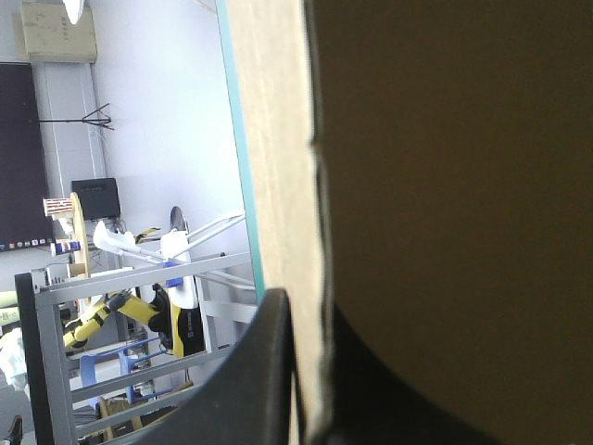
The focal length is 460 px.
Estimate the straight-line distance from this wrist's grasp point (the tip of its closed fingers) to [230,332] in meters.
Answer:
2.665

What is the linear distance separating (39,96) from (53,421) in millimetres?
3901

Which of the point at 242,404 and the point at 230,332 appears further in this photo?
the point at 230,332

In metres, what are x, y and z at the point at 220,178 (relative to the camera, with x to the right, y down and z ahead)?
(-0.381, -0.111, 2.427)

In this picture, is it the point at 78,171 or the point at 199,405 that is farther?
the point at 78,171

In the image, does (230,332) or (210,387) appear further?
(230,332)

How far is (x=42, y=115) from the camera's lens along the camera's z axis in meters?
4.506

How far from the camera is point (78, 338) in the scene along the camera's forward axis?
2.962 meters

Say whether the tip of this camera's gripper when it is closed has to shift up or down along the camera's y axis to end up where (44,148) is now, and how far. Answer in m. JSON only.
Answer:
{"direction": "up", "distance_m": 0.523}

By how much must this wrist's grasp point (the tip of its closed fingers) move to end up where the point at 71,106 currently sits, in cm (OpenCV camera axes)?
(-221.1, -96.5, 450.4)

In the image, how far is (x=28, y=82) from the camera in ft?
14.613

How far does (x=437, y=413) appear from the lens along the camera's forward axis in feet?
0.210

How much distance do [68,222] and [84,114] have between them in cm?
122.2

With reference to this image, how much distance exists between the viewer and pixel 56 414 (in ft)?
4.734

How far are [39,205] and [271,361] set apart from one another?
498.4 cm

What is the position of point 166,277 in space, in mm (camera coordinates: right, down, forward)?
(-460, 285, 1671)

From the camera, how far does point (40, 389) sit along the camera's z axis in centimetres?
139.0

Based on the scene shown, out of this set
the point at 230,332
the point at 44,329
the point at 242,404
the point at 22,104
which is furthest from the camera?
the point at 22,104

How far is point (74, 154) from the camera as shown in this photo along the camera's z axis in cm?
459.5

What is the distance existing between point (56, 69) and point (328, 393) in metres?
5.242

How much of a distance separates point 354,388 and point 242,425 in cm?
1.9

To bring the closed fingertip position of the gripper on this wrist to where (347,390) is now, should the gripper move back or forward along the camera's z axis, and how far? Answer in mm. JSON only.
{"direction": "back", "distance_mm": 49}

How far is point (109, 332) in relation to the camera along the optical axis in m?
4.214

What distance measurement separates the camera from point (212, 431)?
6.1 centimetres

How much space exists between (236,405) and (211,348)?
2.833m

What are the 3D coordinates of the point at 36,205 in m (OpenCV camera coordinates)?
(-2.450, 0.057, 4.426)

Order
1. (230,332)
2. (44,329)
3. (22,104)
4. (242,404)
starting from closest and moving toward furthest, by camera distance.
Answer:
(242,404) < (44,329) < (230,332) < (22,104)
